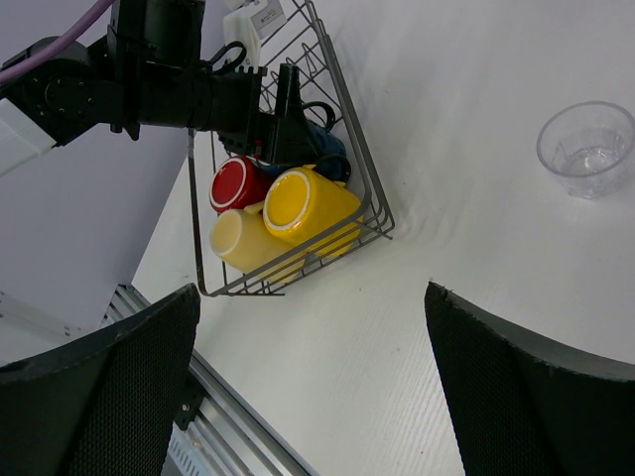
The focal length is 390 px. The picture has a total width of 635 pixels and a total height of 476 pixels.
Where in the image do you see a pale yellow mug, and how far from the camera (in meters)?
[243,241], 0.434 meters

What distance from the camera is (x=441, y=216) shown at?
42.5 centimetres

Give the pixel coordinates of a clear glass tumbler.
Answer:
(587, 149)

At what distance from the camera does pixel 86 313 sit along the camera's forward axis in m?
0.84

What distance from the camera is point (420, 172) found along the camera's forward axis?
1.499ft

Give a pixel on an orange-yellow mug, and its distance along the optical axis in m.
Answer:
[303, 205], 0.409 m

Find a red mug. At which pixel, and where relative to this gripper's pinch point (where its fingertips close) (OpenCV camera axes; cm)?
(236,182), offset (-9.9, -9.2, 34.6)

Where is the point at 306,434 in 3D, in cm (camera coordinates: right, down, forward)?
(-1.1, 23.2, 45.5)

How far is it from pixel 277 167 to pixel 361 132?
0.14 meters

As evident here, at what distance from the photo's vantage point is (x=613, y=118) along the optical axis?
0.969 ft

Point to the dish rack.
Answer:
(369, 203)

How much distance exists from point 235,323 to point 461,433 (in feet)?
1.66

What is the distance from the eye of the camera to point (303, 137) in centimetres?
42.3

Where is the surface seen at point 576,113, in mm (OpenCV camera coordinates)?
(210, -100, 308)

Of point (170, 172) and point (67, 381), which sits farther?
point (170, 172)

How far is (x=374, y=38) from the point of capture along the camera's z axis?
57.0 centimetres

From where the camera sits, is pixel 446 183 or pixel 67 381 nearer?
pixel 67 381

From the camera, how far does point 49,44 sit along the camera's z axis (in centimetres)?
29.6

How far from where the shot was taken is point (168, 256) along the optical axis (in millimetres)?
766

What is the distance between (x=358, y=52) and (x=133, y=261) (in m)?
0.66

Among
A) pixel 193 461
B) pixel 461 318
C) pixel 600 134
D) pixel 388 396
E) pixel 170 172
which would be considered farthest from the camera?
pixel 170 172

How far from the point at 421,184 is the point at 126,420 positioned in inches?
16.21
